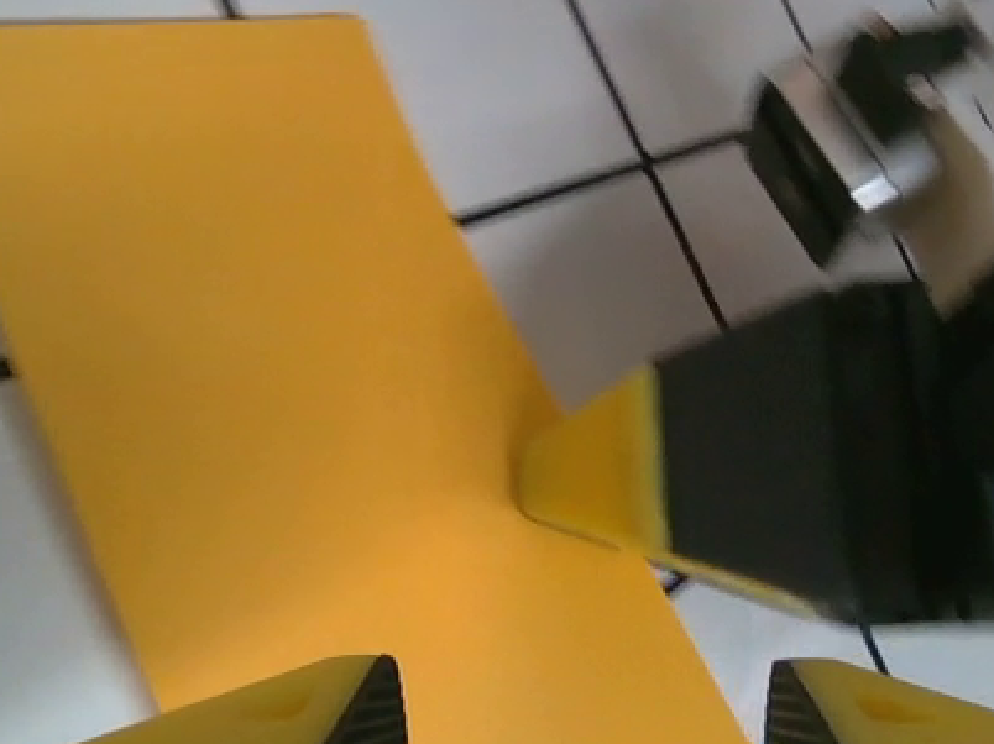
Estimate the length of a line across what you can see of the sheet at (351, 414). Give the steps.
True span ≈ 10.0 cm
Edges: (91, 555), (513, 328)
Span in the image = sqrt((513 - 91)^2 + (555 - 328)^2) = 479 px
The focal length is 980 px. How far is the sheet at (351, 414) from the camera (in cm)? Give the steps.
Depth = focal length * true span / span in the image = 980 * 10.0 / 479 = 20.5 cm
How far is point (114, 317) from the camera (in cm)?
17.7
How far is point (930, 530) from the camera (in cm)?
17.3
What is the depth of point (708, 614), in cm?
24.0
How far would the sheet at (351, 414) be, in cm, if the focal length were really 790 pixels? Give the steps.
Depth = focal length * true span / span in the image = 790 * 10.0 / 479 = 16.5 cm
